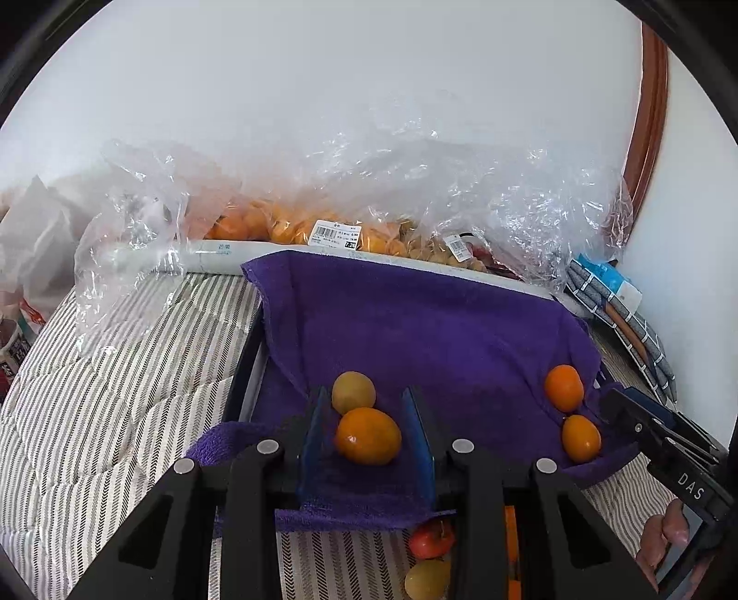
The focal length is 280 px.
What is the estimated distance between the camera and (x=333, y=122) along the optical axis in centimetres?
30.7

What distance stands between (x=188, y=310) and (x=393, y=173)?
0.972 ft

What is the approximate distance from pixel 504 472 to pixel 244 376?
0.14 metres

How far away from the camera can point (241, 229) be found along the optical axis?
0.30 meters

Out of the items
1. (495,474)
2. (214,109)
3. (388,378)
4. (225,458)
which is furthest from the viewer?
(214,109)

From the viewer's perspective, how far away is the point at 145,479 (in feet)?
0.35

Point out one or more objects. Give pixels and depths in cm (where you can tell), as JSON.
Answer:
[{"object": "dark tray", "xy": [245, 368], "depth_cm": 15.4}, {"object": "orange fruit", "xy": [368, 435], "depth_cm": 13.2}, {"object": "striped mattress", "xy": [92, 415]}, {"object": "yellowish fruit", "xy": [354, 392], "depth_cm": 15.9}, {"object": "purple towel", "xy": [415, 332], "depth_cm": 24.3}]

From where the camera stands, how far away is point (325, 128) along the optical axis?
31.0cm

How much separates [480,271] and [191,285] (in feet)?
1.10

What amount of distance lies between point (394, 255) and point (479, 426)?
0.668 ft

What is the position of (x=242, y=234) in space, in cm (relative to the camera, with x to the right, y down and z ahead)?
(-14.1, -9.8, 29.8)

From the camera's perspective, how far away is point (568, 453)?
0.16 meters

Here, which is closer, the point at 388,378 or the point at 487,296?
the point at 388,378

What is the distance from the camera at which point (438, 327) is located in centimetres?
25.2

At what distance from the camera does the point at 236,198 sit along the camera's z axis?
1.065 ft

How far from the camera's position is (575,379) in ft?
0.60

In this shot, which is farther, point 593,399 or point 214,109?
point 214,109

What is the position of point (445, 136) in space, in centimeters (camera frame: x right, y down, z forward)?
(11.5, -25.9, 33.1)
